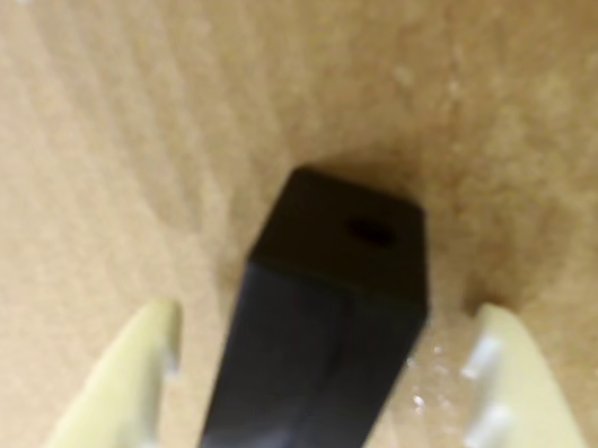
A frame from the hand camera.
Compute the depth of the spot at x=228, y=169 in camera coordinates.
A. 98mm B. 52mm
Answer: A
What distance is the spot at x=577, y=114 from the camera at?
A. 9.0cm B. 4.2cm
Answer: A
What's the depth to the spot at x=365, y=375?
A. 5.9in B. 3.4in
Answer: B
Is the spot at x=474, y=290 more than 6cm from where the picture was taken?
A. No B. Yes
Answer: B
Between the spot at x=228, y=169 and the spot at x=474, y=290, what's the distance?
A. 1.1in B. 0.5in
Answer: A
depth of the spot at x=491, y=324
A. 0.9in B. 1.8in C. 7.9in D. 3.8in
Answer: D
